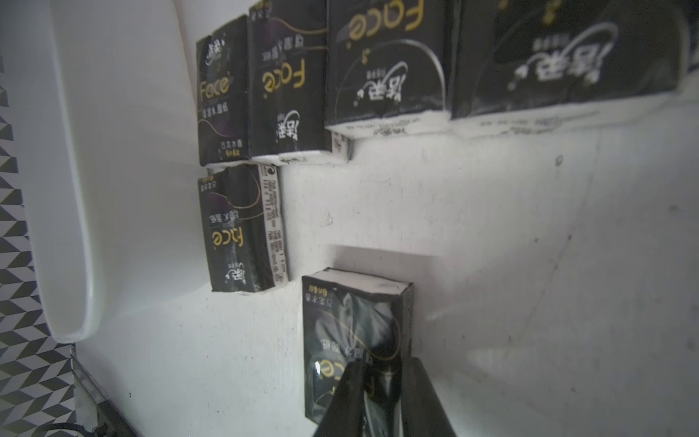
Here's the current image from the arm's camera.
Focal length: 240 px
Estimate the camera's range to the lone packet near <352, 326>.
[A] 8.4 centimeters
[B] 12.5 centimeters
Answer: A
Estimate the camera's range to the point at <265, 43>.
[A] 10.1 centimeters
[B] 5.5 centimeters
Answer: A
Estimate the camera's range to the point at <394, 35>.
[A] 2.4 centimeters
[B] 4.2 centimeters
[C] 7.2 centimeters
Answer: C
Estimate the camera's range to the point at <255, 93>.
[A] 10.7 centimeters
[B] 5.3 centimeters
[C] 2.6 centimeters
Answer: A
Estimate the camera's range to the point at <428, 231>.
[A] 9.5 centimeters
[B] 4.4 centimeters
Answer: A
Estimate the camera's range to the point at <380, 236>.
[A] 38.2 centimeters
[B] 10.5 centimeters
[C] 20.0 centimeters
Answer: B
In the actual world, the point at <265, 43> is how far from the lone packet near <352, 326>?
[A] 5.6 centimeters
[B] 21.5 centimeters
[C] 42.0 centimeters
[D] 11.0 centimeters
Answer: D
